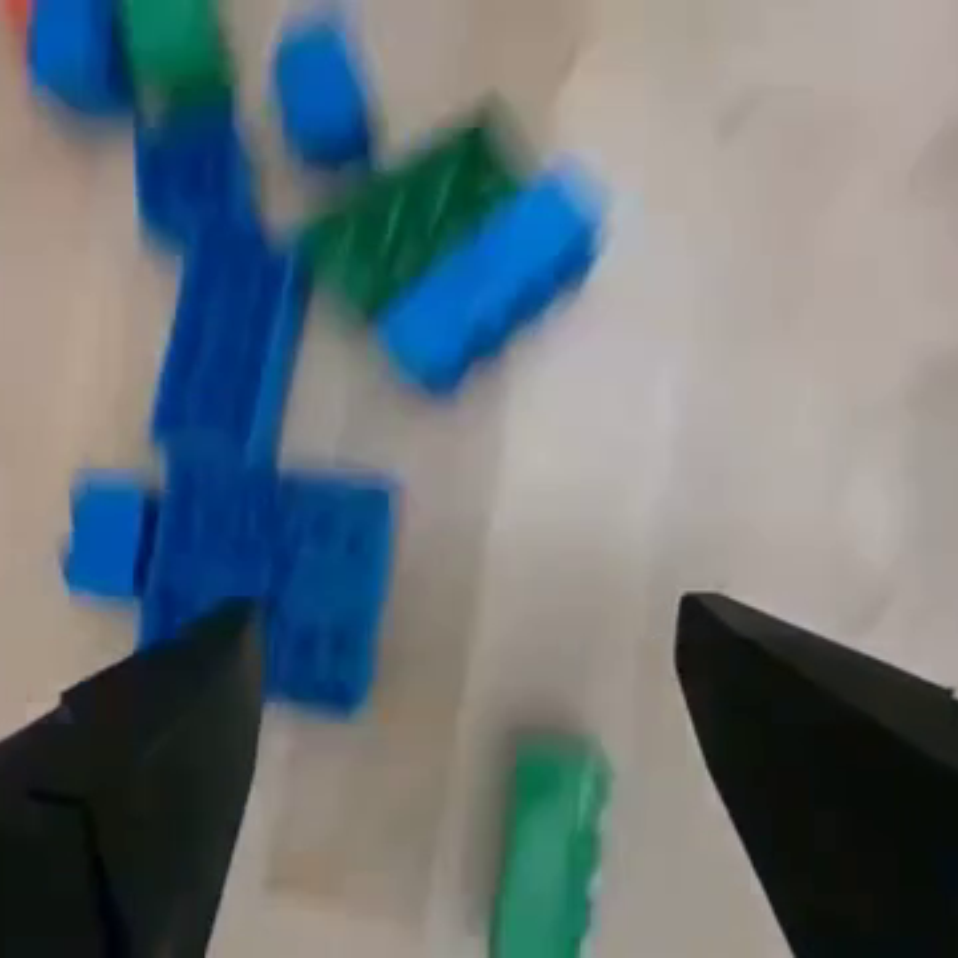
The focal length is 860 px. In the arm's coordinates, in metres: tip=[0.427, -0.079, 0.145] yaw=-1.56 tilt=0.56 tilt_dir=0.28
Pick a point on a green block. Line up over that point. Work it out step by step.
Green block: pixel (416, 211)
Going straight down, the gripper lands at: (507, 633)
Error right in the picture ≈ -0.022 m
Error up in the picture ≈ 0.116 m
Picture right, in the arm's axes = (cos(yaw), sin(yaw)) = (cos(-1.56), sin(-1.56)) = (0.011, -1.000)
Picture up, in the arm's axes = (-sin(yaw), cos(yaw)) = (1.000, 0.011)
Move = error right × picture right + error up × picture up = -0.022 × (0.011, -1.000) + 0.116 × (1.000, 0.011) = (0.116, 0.023) m
Target = tip + move = (0.427, -0.079) + (0.116, 0.023) = (0.543, -0.056) m
Length of the move = √(0.116² + 0.023²) = 0.118 m
Lined up before moving (within 0.02 m)? 0.118 ≥ 0.02, so no
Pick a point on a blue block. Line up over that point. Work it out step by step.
Blue block: pixel (485, 291)
Going straight down, the gripper lands at: (507, 633)
Error right in the picture ≈ -0.003 m
Error up in the picture ≈ 0.088 m
Picture right, in the arm's axes = (cos(yaw), sin(yaw)) = (cos(-1.56), sin(-1.56)) = (0.011, -1.000)
Picture up, in the arm's axes = (-sin(yaw), cos(yaw)) = (1.000, 0.011)
Move = error right × picture right + error up × picture up = -0.003 × (0.011, -1.000) + 0.088 × (1.000, 0.011) = (0.088, 0.004) m
Target = tip + move = (0.427, -0.079) + (0.088, 0.004) = (0.515, -0.075) m
Length of the move = √(0.088² + 0.004²) = 0.088 m
Lined up before moving (within 0.02 m)? 0.088 ≥ 0.02, so no
